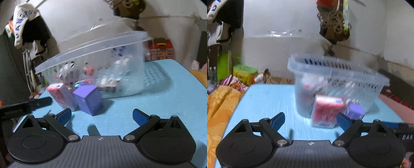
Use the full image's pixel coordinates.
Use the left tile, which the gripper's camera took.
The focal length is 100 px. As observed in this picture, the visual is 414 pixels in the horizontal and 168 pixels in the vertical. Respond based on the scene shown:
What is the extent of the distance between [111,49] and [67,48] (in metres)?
1.07

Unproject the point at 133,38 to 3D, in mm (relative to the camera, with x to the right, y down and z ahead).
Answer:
(48, -76, 135)

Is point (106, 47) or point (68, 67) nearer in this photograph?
point (106, 47)

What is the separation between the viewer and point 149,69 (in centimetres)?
28.3

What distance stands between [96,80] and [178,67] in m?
0.27

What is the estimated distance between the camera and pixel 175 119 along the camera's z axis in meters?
0.07

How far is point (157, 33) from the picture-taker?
746mm

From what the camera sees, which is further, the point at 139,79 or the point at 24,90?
the point at 24,90

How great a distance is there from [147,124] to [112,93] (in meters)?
0.15

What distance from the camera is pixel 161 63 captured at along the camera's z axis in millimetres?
296

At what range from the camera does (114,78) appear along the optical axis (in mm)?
194

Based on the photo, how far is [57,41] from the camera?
1.02 metres

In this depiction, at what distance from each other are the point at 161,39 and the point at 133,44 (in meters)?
0.92

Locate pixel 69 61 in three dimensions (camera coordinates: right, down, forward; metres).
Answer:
(-0.067, -0.049, 0.181)

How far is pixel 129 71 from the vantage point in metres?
0.18

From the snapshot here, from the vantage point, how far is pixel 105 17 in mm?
782

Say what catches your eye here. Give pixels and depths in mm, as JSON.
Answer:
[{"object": "basket", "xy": [98, 42], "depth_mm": 148}, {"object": "red carton", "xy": [161, 49], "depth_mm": 780}, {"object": "wall", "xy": [62, 21], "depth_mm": 864}]

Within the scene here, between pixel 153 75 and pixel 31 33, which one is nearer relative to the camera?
pixel 153 75
